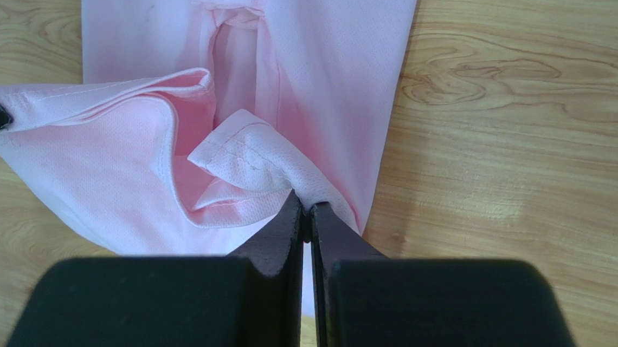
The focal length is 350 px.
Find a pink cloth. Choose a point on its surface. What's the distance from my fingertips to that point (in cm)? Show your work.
Where the fingertips would meet: pixel (309, 191), depth ≈ 14.9 cm
Pink cloth: pixel (198, 186), depth ≈ 17.1 cm
Ahead = object depth − fingertip depth = 17.1 − 14.9 = 2.2 cm
Right of the fingertips ≈ -5.4 cm
Down from the fingertips ≈ 0.0 cm
Straight-line distance = √(ahead² + right² + down²) = √(2.2² + (-5.4)² + 0.0²) = 5.8 cm
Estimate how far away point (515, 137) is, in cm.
20.0
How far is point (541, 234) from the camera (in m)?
0.208
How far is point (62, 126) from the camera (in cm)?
19.3
